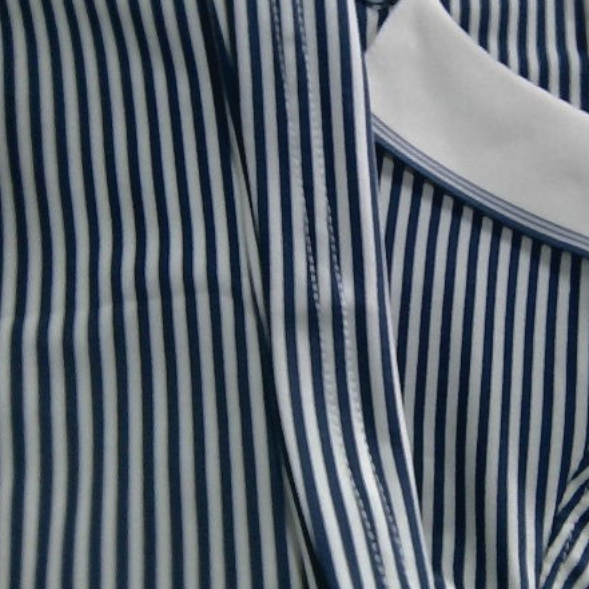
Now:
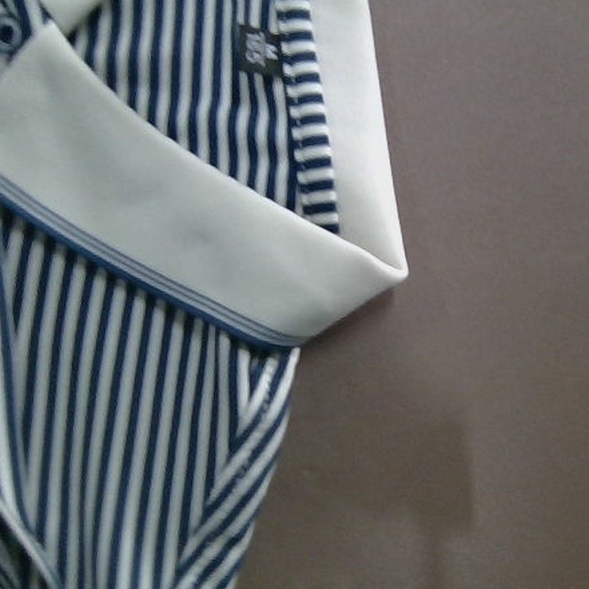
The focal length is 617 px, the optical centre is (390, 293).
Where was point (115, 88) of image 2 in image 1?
[470, 37]
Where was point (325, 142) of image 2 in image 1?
out of view
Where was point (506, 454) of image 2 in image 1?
out of view
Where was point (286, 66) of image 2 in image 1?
out of view
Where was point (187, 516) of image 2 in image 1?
[568, 459]
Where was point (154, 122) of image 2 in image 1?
[510, 68]
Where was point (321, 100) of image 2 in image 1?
out of view
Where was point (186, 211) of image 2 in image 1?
[553, 152]
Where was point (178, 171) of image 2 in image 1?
[545, 114]
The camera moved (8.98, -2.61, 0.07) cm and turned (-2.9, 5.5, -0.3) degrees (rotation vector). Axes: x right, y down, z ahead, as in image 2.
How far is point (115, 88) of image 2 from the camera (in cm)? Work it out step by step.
In image 1: (470, 37)
Lens distortion: small
With the camera's turn undone = (470, 37) rotated by (2.9, -5.5, 0.3) degrees = (413, 2)
Shift in x = 413 - 115 = 298 px
Pixels from centre = 413 - 390 = 23 px
Depth = (focal length * move right - pixels from centre * move ahead) / shift = (617 * 8.98 - 23 * 0.07) / 298 = (5540.66 - 1.61) / 298 = 5539.05 / 298 = 18.6 cm
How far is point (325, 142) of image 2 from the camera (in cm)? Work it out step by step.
In image 1: out of view, so can't triangulate
Estimated depth: about 18.7 cm
